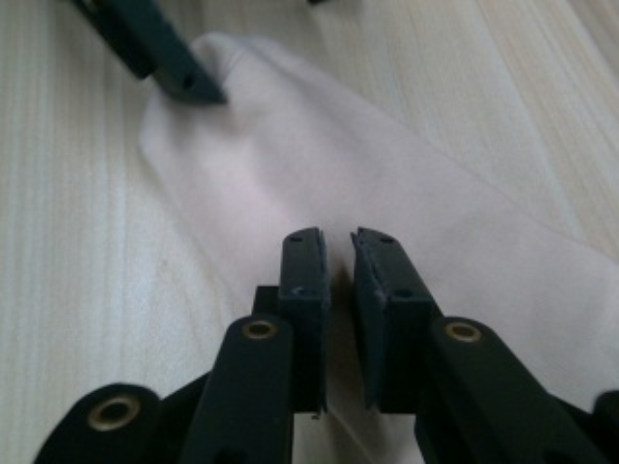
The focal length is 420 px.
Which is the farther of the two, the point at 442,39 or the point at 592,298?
the point at 442,39

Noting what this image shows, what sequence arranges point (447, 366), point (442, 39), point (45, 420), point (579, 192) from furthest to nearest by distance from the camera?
point (442, 39) → point (579, 192) → point (45, 420) → point (447, 366)

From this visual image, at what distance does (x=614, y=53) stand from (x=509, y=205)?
72 mm

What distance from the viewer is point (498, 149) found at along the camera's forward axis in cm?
13.1

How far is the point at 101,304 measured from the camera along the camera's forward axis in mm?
113

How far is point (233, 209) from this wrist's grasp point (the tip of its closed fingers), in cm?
3.2

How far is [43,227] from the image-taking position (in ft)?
0.398

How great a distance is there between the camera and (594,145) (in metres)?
0.131

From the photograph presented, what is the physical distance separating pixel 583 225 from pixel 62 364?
0.485ft

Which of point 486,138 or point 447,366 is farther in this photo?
point 486,138

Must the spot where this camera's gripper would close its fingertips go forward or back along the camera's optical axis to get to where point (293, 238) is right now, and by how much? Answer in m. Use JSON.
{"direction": "back", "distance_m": 0.023}

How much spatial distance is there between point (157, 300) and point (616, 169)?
0.457 ft

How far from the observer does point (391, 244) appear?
0.088 meters

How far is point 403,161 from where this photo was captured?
5.09 inches

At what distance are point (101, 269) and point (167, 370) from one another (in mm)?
35

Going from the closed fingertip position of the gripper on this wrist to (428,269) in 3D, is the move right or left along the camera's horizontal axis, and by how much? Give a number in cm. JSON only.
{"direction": "right", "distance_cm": 2.8}

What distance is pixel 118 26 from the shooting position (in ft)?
0.352

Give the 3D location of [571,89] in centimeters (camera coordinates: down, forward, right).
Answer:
(-4.7, 13.9, 8.6)

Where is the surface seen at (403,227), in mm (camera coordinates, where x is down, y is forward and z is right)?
(-1, 121, 27)

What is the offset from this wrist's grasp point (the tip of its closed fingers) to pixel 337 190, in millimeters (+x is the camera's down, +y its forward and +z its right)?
(-18, 7, 3)

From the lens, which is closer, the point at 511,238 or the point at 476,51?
the point at 511,238

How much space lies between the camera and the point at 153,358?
108 millimetres

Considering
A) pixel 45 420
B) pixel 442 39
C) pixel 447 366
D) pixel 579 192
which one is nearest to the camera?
pixel 447 366

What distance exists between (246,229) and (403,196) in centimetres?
4.7

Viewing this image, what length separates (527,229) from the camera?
0.121m

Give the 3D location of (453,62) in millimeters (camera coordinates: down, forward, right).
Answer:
(-57, 144, 49)

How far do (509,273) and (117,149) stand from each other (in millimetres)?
122
